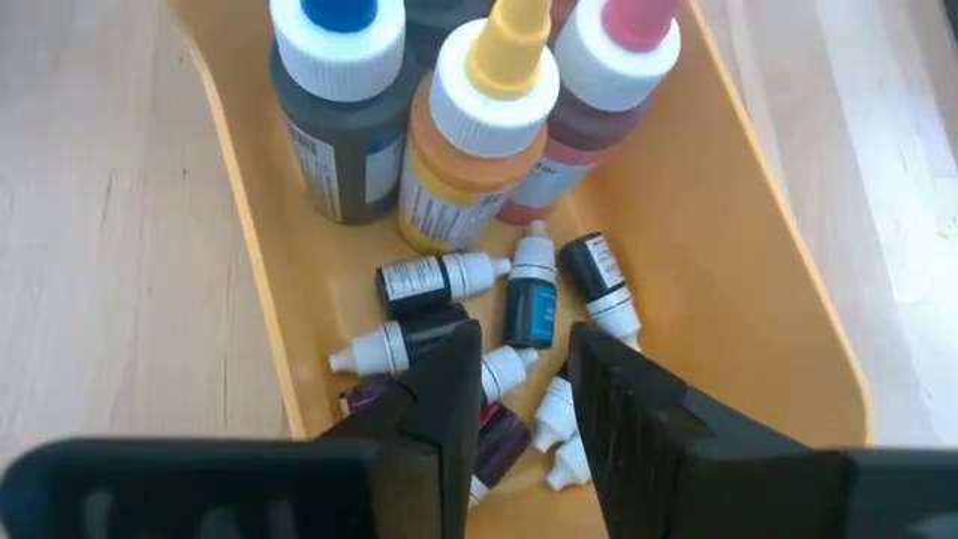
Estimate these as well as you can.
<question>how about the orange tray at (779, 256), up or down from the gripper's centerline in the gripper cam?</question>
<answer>up</answer>
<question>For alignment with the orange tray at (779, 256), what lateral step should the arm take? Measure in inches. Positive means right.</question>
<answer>3.0</answer>
